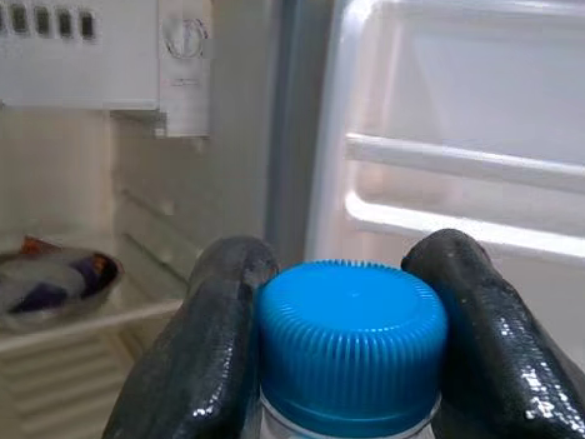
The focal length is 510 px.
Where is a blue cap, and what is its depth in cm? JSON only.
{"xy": [354, 332], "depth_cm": 6.7}
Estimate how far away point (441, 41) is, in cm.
33.8
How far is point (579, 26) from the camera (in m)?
0.312
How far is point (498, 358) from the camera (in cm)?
6.4
